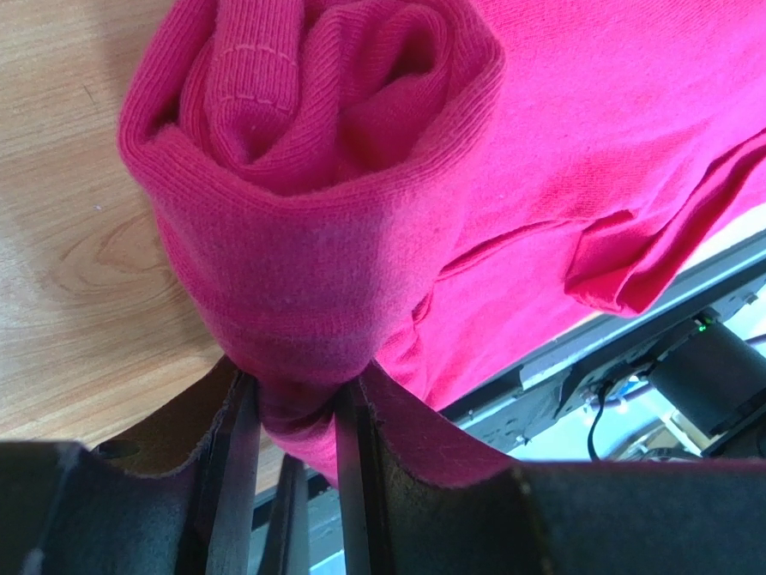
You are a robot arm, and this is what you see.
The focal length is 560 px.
the pink cloth at pixel <444, 142> depth: 8.7 cm
the pink cloth at pixel <444, 142> left/right from fingers: right: 2.3 cm
